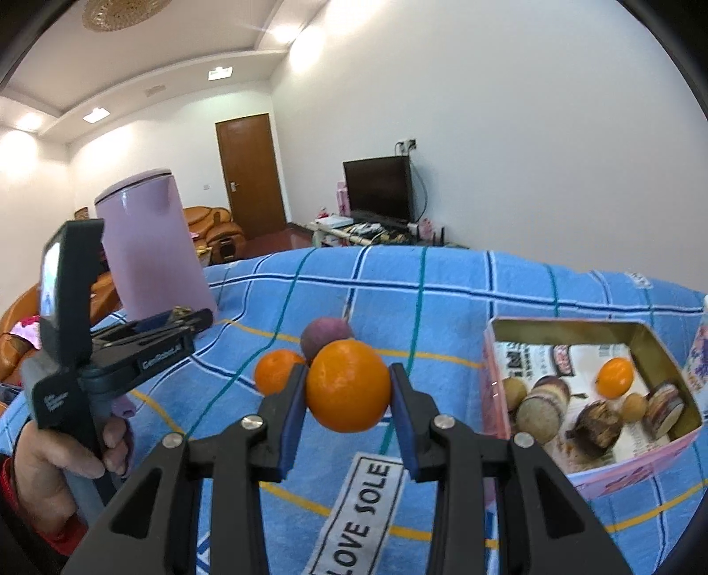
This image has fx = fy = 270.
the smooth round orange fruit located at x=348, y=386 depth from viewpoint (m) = 0.10
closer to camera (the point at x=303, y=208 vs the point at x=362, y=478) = point at x=362, y=478
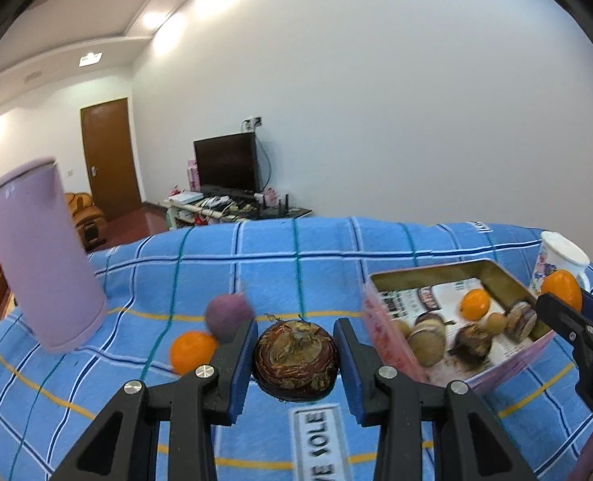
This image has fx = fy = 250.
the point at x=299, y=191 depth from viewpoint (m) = 1.66
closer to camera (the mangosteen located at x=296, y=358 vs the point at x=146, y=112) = mangosteen located at x=296, y=358
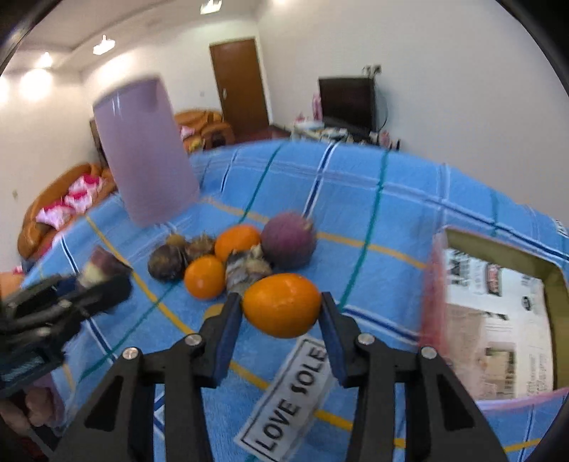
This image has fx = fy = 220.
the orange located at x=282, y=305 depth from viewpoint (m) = 0.10
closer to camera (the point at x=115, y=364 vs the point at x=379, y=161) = point at x=115, y=364
